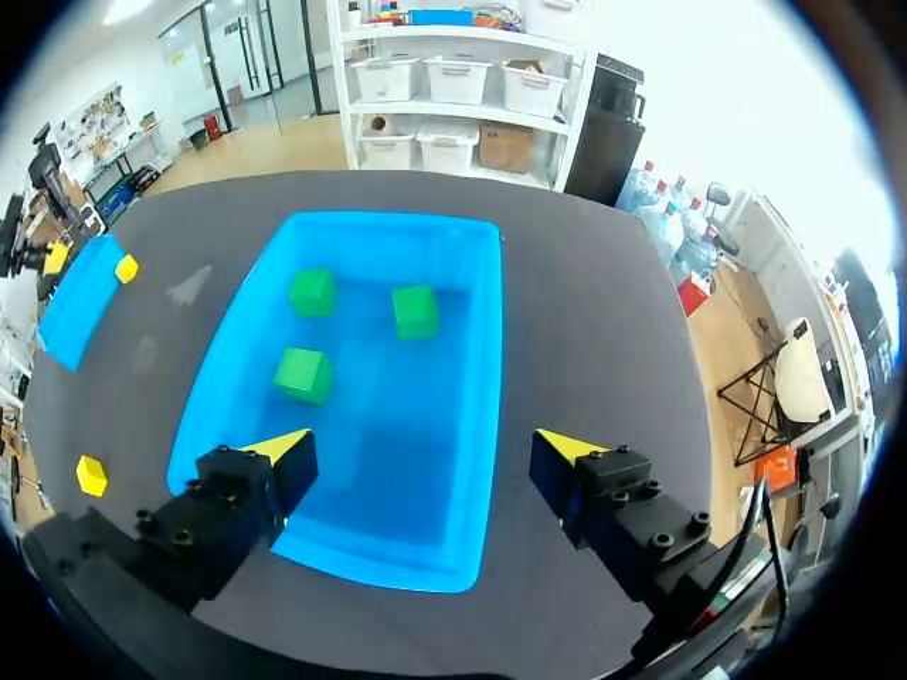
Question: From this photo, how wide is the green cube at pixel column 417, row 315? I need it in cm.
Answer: 3 cm.

